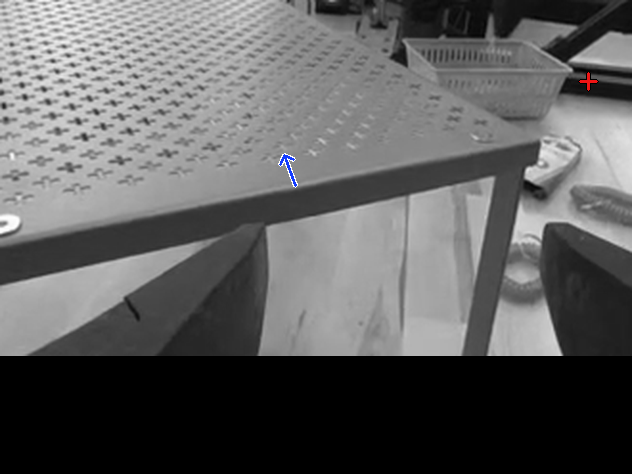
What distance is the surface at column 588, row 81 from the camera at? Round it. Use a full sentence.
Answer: Looking through the camera, the surface at column 588, row 81 is about 0.70 m away.
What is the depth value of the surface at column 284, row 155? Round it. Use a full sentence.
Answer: The depth of the surface at column 284, row 155 is 0.21 m.
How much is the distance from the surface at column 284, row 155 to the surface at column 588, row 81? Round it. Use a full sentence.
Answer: The surface at column 588, row 81 lies at a distance from the surface at column 284, row 155 of about 0.60 m.
